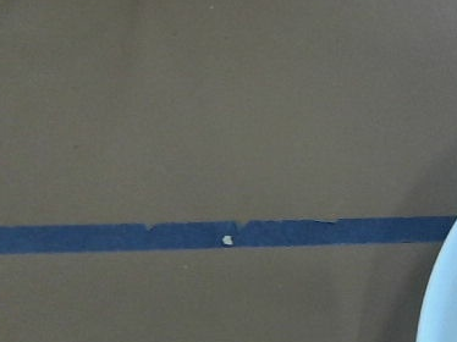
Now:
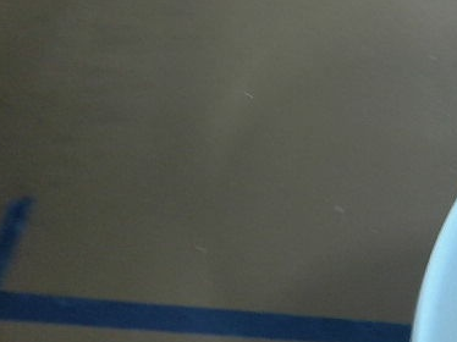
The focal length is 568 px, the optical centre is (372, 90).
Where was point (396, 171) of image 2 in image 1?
out of view
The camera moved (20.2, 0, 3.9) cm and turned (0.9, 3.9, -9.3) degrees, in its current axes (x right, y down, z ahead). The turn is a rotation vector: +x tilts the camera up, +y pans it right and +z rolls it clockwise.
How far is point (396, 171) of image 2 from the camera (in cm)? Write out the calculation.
Same point in image 1: out of view, so can't triangulate
Depth ~ 25.7 cm
